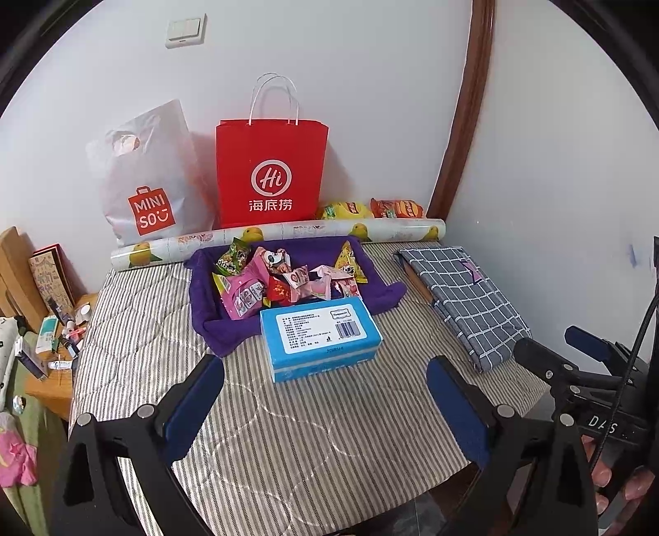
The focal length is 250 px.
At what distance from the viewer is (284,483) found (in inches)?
8.89

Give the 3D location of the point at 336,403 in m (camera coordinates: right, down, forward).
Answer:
(0.016, 0.158, 0.316)

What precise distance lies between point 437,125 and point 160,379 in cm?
91.8

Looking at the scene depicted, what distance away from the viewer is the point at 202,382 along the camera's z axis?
3.44 inches

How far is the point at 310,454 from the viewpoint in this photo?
0.26 m

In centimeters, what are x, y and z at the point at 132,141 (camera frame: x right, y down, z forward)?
(-32.7, -24.6, 28.4)

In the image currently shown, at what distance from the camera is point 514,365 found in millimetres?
394

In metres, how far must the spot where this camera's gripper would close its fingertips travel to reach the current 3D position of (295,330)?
0.20

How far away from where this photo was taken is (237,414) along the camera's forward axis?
283 millimetres

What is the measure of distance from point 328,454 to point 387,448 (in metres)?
0.08

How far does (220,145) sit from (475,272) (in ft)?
2.12

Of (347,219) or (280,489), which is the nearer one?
(280,489)

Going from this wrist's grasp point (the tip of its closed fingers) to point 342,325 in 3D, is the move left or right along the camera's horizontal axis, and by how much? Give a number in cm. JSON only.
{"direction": "right", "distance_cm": 2.4}

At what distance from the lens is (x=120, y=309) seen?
1.185ft

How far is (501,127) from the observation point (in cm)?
48.9

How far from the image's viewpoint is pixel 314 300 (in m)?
0.42

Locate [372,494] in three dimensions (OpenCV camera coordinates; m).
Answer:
(0.058, 0.250, 0.225)

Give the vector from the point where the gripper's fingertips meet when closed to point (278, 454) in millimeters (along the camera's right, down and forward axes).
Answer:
(-56, 168, 122)

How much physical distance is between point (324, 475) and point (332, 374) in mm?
150

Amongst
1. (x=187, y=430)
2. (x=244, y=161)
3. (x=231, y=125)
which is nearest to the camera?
(x=187, y=430)

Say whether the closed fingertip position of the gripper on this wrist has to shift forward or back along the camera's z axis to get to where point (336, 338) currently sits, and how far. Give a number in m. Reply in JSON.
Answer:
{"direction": "forward", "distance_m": 0.199}

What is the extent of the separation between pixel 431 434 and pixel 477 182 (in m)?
0.72

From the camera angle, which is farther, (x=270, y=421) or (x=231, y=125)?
(x=231, y=125)

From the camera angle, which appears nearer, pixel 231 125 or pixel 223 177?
pixel 231 125

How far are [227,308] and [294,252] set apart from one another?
209 mm

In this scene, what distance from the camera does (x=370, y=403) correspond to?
1.060ft

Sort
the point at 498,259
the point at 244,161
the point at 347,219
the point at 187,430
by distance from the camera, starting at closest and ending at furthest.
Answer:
1. the point at 187,430
2. the point at 244,161
3. the point at 347,219
4. the point at 498,259
